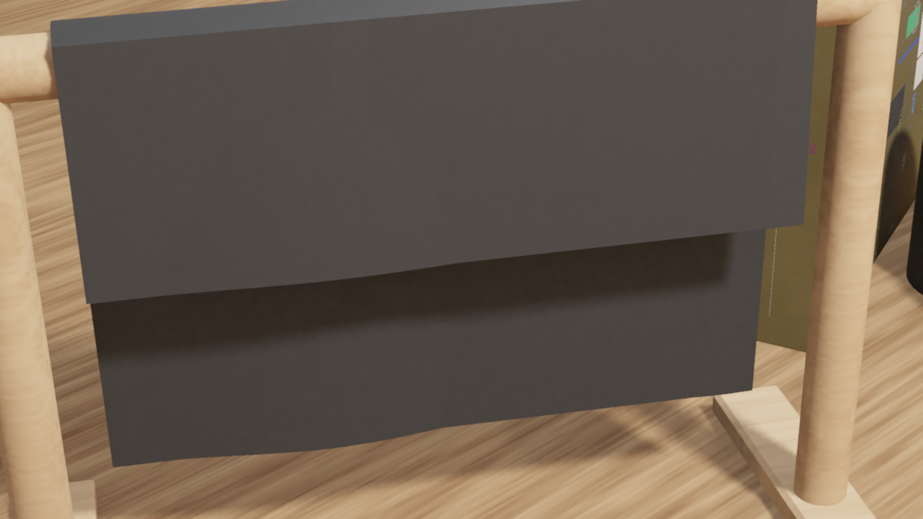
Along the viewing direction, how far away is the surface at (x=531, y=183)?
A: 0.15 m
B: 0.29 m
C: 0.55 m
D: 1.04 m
C
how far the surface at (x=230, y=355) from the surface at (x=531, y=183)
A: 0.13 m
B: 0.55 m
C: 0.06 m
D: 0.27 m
A
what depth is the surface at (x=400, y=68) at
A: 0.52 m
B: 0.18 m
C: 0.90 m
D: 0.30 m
A
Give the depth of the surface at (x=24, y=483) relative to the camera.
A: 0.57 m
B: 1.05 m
A
